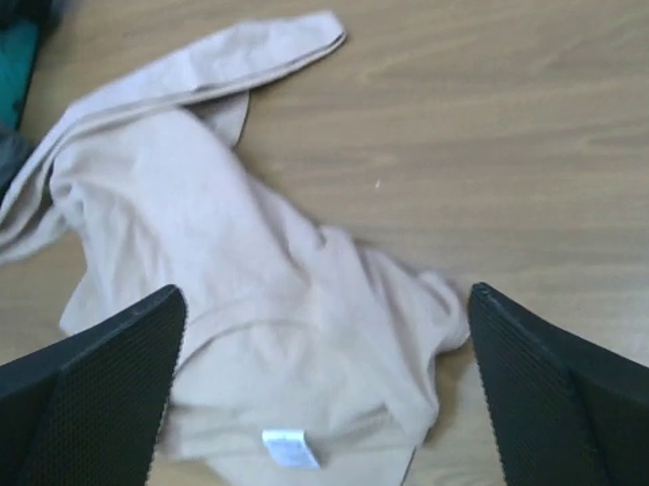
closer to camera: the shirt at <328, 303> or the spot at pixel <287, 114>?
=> the shirt at <328, 303>
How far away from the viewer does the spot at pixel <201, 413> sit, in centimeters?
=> 38.5 cm
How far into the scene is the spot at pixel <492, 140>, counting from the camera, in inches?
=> 13.8 in
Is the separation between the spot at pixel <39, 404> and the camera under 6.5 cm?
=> no
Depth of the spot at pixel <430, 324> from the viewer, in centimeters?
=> 31.6 cm
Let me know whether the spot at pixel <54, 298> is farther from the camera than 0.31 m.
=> yes
